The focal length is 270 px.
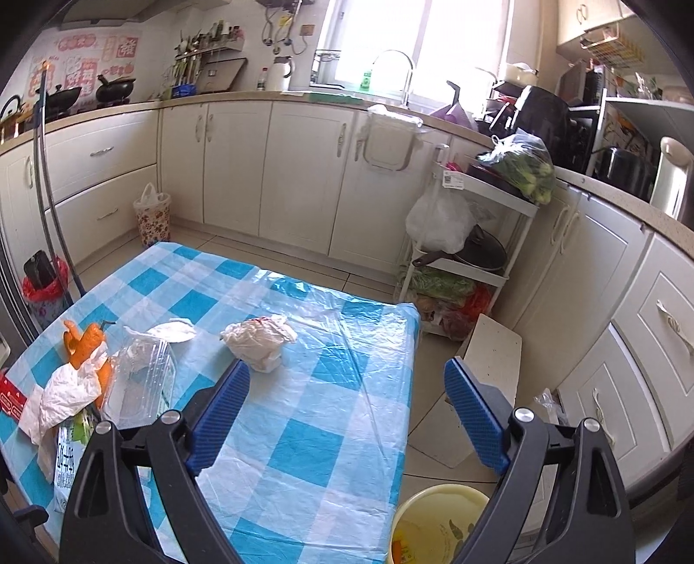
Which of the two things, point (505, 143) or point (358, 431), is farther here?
point (505, 143)

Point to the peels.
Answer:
(85, 343)

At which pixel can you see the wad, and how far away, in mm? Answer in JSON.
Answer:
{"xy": [260, 341], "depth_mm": 262}

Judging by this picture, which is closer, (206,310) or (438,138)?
(206,310)

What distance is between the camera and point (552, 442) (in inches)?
2.09

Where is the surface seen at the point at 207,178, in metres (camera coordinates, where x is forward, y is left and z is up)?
(1.135, 0.710, 0.570)

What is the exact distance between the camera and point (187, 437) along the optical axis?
6.1 cm

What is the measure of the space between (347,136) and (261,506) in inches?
42.70

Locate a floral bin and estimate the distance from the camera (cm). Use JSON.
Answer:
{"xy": [152, 217], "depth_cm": 103.7}

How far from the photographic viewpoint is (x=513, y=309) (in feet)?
2.668

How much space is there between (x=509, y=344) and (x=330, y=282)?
0.796m

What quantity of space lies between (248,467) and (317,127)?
1088mm

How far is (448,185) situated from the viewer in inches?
25.87

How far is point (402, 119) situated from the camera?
0.724 meters

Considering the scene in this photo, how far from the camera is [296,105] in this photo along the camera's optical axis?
878 millimetres

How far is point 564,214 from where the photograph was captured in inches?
22.80

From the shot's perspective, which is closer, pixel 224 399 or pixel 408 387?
pixel 224 399

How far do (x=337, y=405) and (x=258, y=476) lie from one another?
110 millimetres

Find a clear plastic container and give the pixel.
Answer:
(143, 382)

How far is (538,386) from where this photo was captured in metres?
0.547

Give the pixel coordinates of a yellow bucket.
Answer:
(434, 525)

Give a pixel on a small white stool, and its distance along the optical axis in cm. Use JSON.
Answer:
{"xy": [495, 352], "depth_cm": 62.1}

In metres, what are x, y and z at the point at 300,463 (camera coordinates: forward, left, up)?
(0.199, 0.041, -0.153)
